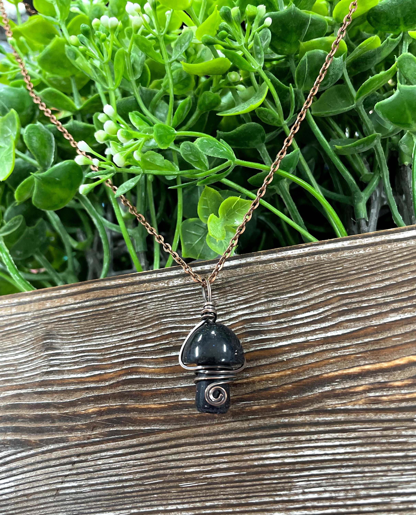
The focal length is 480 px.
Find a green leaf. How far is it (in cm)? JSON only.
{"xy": [294, 29], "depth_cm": 13.8}
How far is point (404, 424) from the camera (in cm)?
12.6
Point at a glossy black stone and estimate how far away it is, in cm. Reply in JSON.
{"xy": [214, 346], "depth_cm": 12.6}
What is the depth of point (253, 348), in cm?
13.7
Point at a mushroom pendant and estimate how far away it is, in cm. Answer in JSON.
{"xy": [212, 359], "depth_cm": 12.6}
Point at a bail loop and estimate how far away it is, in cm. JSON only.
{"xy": [208, 303], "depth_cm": 13.6}
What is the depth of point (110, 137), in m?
0.14
